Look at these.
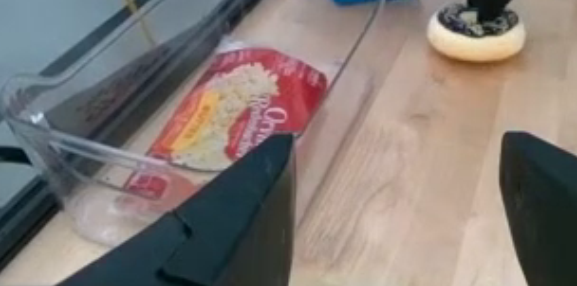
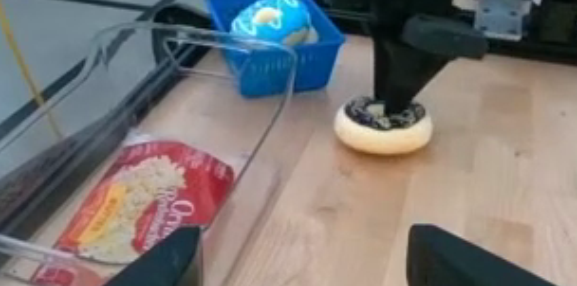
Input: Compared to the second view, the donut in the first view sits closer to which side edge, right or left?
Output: right
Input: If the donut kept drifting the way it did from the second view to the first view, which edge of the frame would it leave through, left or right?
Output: right
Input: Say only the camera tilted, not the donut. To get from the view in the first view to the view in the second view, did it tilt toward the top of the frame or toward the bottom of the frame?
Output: toward the top of the frame
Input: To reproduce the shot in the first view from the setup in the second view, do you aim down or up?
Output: down
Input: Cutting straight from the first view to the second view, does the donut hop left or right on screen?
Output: left
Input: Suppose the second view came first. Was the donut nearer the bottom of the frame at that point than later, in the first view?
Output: yes
